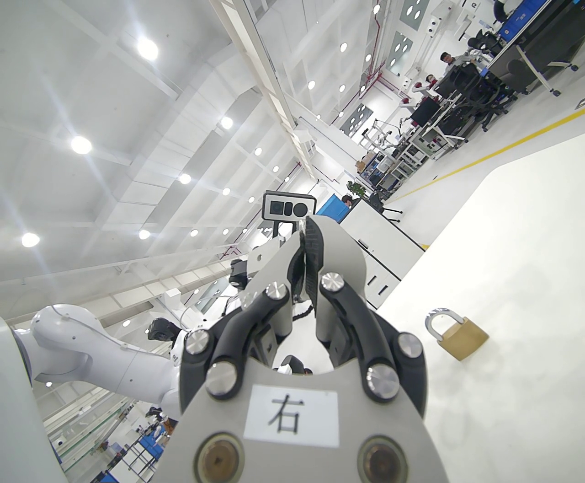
closer to viewer the spot at (232, 339) vs the brass padlock near (459, 337): the spot at (232, 339)
farthest of the spot at (299, 185) and the white table near (511, 219): the spot at (299, 185)
depth at the spot at (82, 109): 2.56m
the white table near (511, 219) to the brass padlock near (459, 337) straight line: 0.22m
